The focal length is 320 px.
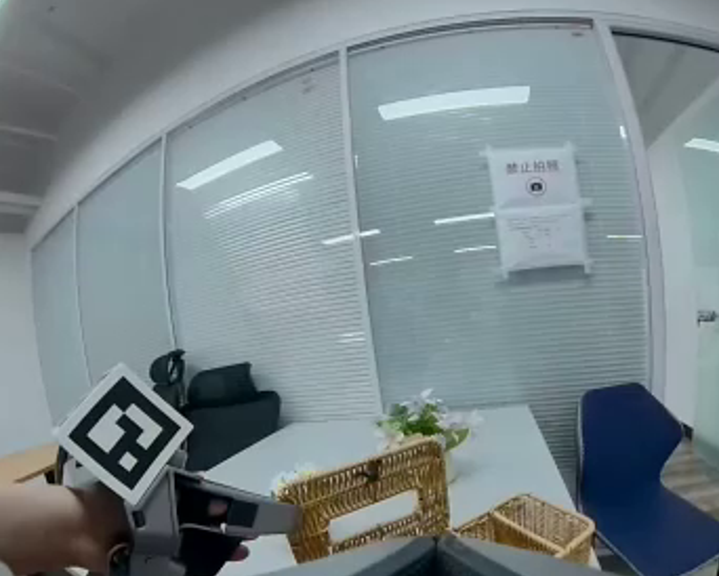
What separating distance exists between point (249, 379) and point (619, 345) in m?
1.468

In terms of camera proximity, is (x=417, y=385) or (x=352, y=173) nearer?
(x=417, y=385)

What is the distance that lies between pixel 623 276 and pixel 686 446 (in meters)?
1.724

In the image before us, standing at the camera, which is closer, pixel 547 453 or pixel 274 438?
pixel 547 453

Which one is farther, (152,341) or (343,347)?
(152,341)

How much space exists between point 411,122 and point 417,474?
1314 mm

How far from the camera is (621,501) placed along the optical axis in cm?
60.8

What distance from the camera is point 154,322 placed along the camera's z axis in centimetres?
170.3

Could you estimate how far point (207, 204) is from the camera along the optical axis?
1.605 m

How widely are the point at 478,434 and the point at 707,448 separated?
6.370 ft

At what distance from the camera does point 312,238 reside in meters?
1.351

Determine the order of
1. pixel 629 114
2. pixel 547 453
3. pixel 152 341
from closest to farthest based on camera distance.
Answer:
pixel 547 453 → pixel 629 114 → pixel 152 341

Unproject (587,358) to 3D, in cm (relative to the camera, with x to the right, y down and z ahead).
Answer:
(80.2, 21.2, 92.4)

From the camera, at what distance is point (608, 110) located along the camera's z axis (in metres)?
0.995

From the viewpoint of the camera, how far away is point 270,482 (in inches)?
27.51

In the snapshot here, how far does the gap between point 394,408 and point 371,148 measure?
106.3cm

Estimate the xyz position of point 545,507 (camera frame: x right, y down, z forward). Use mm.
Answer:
(231, 272, 290)

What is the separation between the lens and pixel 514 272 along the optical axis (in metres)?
1.059

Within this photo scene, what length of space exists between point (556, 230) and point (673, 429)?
2.673ft

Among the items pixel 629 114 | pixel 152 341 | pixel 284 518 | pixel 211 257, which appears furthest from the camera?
pixel 152 341

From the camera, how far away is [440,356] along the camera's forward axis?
44.07 inches

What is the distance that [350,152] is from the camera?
4.379 feet

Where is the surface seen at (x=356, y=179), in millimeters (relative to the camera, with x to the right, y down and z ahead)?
(-20, -432, 1318)
